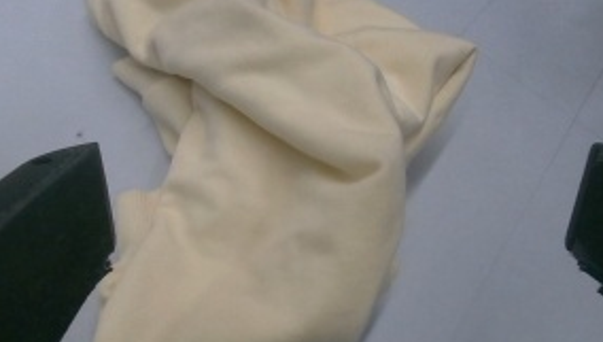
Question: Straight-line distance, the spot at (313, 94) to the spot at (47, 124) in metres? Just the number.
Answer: 0.132

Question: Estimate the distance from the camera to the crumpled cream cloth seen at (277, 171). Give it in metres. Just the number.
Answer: 0.175

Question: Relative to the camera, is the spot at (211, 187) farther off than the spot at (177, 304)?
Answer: yes

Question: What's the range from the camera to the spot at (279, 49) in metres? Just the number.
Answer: 0.177

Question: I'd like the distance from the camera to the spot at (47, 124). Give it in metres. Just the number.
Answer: 0.220

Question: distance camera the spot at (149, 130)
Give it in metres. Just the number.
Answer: 0.228

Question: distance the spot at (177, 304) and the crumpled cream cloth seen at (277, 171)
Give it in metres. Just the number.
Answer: 0.060

